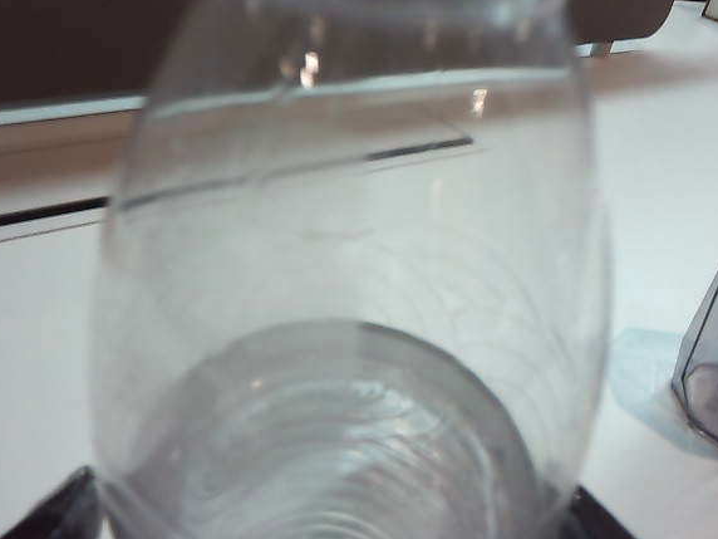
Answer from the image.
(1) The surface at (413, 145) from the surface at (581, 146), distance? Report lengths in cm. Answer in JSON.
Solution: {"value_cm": 16.5}
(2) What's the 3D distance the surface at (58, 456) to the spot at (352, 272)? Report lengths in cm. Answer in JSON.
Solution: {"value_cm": 15.3}
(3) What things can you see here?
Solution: I can see a clear rounded vessel, a white surface with a dark line on it, two dark gripper tips, part of another see-through object on the right, and a dark area along the top.
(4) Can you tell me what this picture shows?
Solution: It shows a blurry close-up of a clear, rounded vessel in front of a white surface, with dark gripper tips at the bottom corners and part of another see-through object at the right edge.
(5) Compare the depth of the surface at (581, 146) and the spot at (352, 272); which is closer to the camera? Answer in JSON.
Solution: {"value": "spot at (352, 272)"}
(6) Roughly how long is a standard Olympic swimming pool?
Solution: 50 metres
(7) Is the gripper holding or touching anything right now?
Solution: It appears to be holding a clear, rounded see-through vessel between its dark fingertips.
